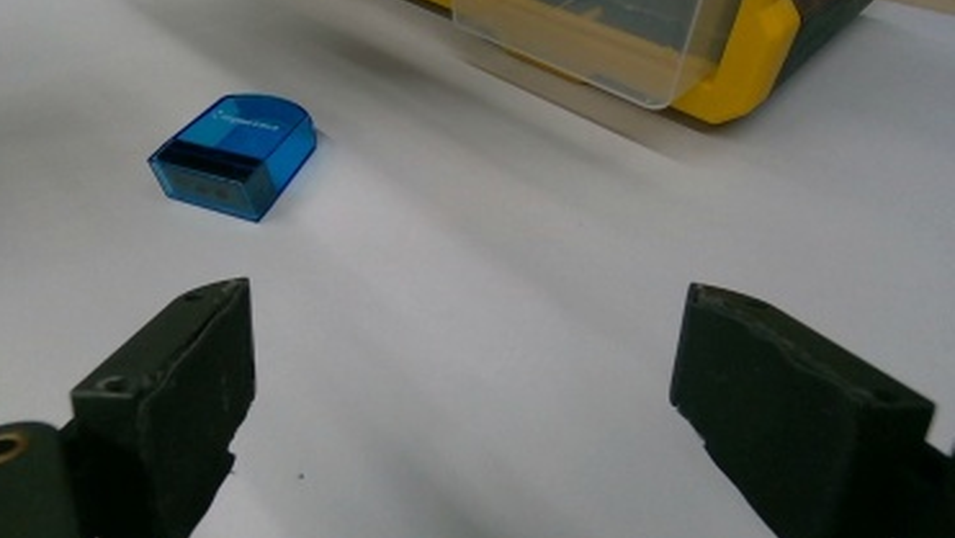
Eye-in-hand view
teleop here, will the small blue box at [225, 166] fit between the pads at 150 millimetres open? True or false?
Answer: True.
